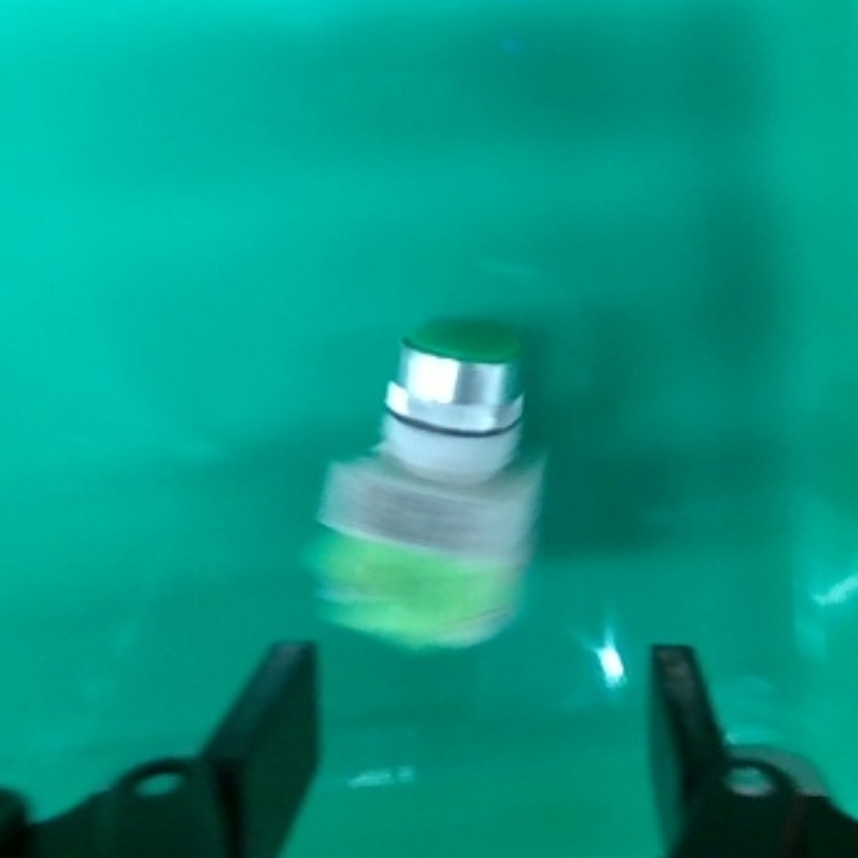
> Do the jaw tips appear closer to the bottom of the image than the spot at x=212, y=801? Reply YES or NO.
NO
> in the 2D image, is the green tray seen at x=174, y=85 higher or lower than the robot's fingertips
higher
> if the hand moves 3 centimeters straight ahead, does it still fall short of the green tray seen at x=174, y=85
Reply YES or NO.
YES
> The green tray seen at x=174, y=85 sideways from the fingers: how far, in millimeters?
66 millimeters to the left
